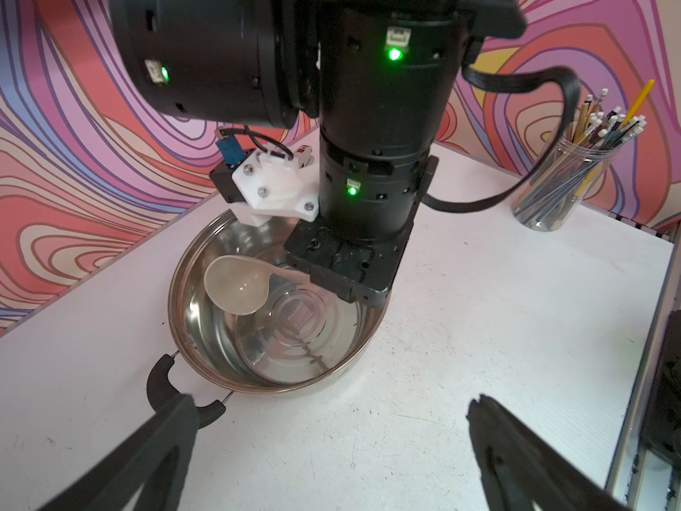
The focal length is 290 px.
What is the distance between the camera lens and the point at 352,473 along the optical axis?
31.9 cm

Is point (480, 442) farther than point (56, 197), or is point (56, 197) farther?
point (56, 197)

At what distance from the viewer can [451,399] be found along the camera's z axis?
358 mm

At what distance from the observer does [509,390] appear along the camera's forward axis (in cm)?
36.0

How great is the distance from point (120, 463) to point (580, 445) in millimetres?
436

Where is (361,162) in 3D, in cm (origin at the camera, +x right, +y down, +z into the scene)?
(0.9, -4.0, 13.0)

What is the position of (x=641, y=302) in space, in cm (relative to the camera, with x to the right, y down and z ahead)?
(42.7, 6.2, 41.8)

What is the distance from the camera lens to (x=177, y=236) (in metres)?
0.539

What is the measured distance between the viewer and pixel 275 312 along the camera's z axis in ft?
1.422

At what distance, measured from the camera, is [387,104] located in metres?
0.110

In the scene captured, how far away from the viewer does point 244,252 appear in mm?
413

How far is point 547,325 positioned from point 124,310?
2.086ft

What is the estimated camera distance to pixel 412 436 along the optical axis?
33.7 cm

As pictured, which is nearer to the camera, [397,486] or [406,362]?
[397,486]

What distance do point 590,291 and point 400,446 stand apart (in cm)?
35.1

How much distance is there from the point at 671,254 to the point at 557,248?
0.534 ft

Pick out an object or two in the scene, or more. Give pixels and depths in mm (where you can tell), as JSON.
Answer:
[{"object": "black pot handle", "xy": [158, 384], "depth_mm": 264}, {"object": "steel pot", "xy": [188, 327], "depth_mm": 313}, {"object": "clear cup", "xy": [560, 185]}, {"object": "spoon", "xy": [237, 285]}]

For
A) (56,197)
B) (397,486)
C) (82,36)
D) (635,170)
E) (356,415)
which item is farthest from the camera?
(635,170)
